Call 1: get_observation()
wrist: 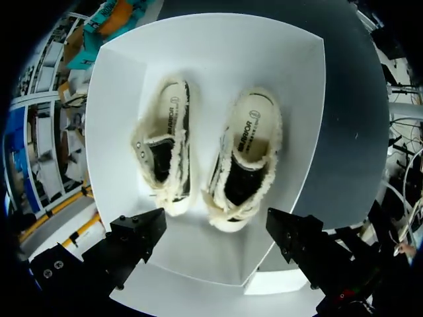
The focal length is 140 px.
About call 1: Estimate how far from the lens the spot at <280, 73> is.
19.4 cm
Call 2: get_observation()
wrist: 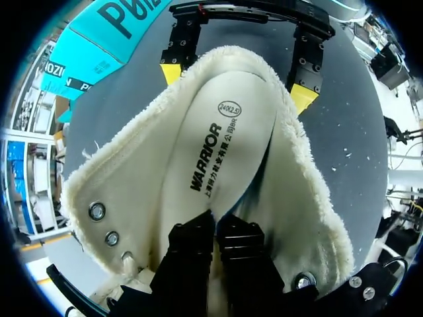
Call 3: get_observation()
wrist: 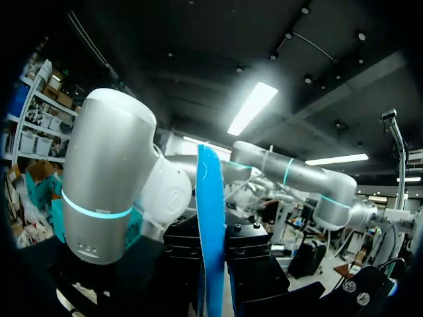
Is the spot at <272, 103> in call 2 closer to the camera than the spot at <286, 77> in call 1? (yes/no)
Yes
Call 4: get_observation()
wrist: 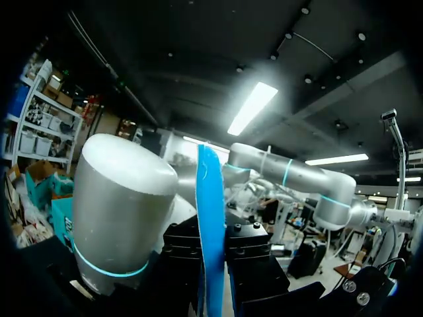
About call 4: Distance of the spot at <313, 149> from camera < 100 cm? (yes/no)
No
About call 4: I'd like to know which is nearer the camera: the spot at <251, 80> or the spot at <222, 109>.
The spot at <251, 80>
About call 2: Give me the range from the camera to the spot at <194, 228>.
7.7 cm
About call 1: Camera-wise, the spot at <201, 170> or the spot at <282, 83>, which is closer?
The spot at <282, 83>
